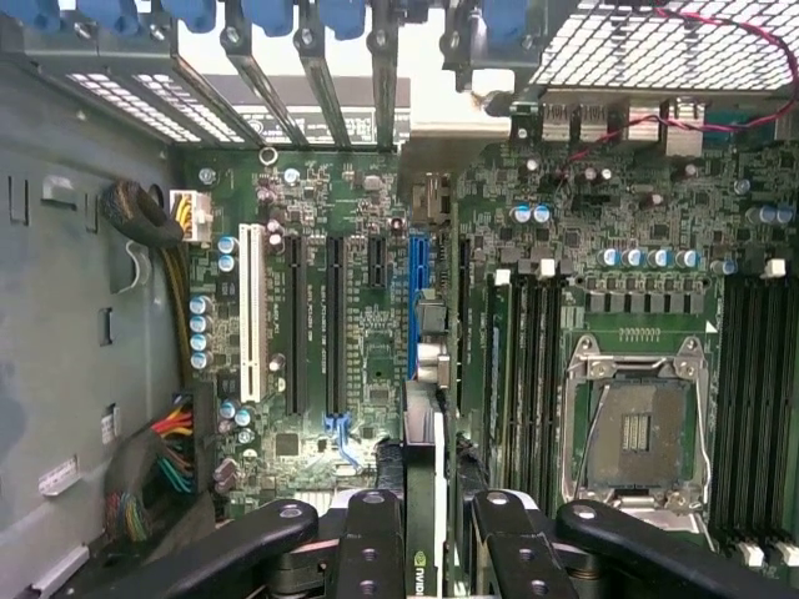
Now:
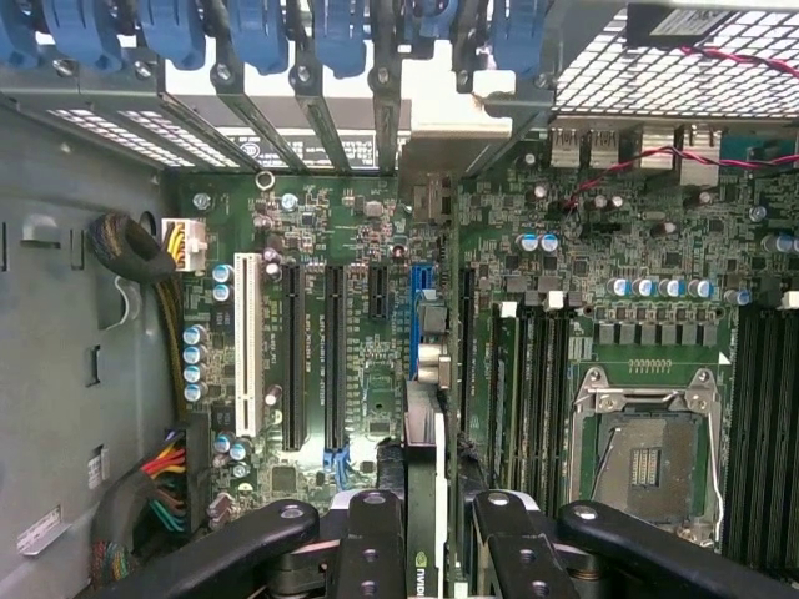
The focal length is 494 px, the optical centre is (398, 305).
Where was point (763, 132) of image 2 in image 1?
[745, 106]
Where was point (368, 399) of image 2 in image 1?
[368, 367]
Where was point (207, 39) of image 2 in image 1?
[218, 3]
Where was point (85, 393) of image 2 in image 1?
[99, 352]
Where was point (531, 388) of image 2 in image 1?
[525, 356]
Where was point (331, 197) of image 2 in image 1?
[332, 172]
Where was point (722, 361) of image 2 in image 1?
[709, 329]
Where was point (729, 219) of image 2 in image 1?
[715, 191]
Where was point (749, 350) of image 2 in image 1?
[735, 318]
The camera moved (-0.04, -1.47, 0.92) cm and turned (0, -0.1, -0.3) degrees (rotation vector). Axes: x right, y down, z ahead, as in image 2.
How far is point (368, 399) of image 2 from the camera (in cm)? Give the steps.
In image 1: (368, 367)
Lens distortion: small
Without the rotation = (368, 367) rotated by (0, 0.1, 0.3) degrees = (369, 367)
Parallax in y = 367 - 399 = -32 px
Pixels from centre = 367 - 305 = 62 px
Depth = (focal length · move down - pixels from centre · move ahead) / parallax = (494 · (-1.47) - 62 · 0.92) / (-32) = (-726.18 - 57.04) / (-32) = -783.22 / (-32) = 24.5 cm
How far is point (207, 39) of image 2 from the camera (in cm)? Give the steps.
In image 1: (218, 3)
Lens distortion: small
Without the rotation = (218, 3) rotated by (0, 0.1, 0.3) degrees = (221, 2)
Parallax in y = 2 - 39 = -37 px
Pixels from centre = 2 - 305 = -303 px
Depth = (focal length · move down - pixels from centre · move ahead) / parallax = (494 · (-1.47) - (-303) · 0.92) / (-37) = (-726.18 - (-278.76)) / (-37) = -447.42 / (-37) = 12.1 cm
